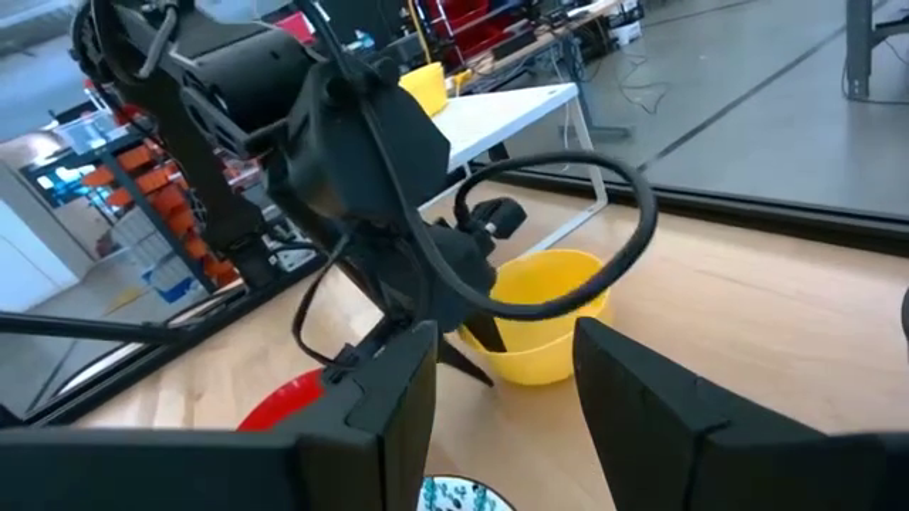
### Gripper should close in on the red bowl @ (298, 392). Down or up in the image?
down

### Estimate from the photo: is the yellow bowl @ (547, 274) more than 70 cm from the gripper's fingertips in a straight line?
no

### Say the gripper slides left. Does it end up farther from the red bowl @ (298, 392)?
no

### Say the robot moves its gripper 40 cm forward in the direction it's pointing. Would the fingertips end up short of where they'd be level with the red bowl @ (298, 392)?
no

